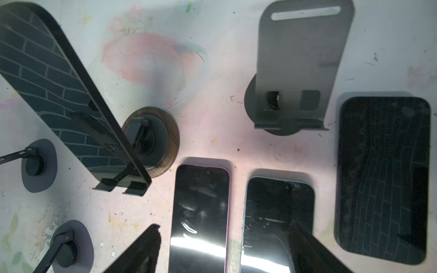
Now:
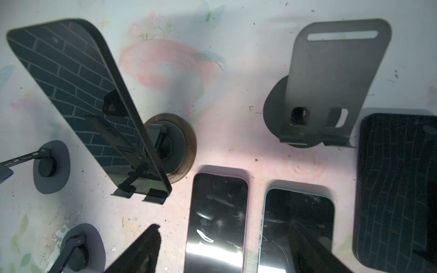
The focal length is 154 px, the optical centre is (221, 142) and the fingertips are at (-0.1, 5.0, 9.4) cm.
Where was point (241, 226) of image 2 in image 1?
[224, 215]
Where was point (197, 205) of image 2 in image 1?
[180, 197]
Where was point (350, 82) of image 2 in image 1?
[318, 62]
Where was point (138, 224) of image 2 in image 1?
[125, 218]
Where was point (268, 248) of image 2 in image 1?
[251, 237]
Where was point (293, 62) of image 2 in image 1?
[260, 44]
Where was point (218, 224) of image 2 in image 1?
[201, 215]
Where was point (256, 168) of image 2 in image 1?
[238, 158]
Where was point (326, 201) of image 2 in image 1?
[307, 188]
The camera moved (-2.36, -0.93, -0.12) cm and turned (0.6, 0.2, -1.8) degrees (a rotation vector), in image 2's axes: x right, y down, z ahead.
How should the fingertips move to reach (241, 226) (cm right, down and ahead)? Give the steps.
Match in image 1: (224, 215)
Lens distortion: small
Corrected for the turn = (224, 215) rotated by (-0.6, -0.2, 1.8) degrees = (221, 217)
Parallax in x = 221 − 241 = -20 px
Pixels from centre = 221 − 221 = 0 px
Depth = (focal length × move right − pixels from centre × move ahead) ÷ parallax = (154 × (-2.36) − 0 × (-0.12)) ÷ (-20) = (-363.44 − 0) ÷ (-20) = -363.44 ÷ (-20) = 18.2 cm
Right of the camera ≈ 2.3 cm
Down from the camera ≈ 9.3 cm
From the fingertips = (right, down, depth) − fingertips = (2.3, 9.3, 18.2) − (-0.1, 5.0, 9.4) = (2.4, 4.3, 8.8) cm
If I closed now, would that point be between the fingertips? no
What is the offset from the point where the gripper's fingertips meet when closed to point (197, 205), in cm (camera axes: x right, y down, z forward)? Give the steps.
Match in image 1: (180, 197)
Lens distortion: small
Corrected for the turn = (180, 197) rotated by (-0.6, -0.2, 1.8) degrees = (178, 198)
Parallax in x = 178 − 197 = -19 px
Pixels from centre = 178 − 221 = -43 px
Depth = (focal length × move right − pixels from centre × move ahead) ÷ parallax = (154 × (-2.36) − (-43) × (-0.12)) ÷ (-19) = (-363.44 − 5.16) ÷ (-19) = -368.6 ÷ (-19) = 19.4 cm
Right of the camera ≈ -3.0 cm
Down from the camera ≈ 7.4 cm
From the fingertips = (right, down, depth) − fingertips = (-3.0, 7.4, 19.4) − (-0.1, 5.0, 9.4) = (-2.9, 2.4, 10.0) cm
If I closed now, would that point be between the fingertips? no
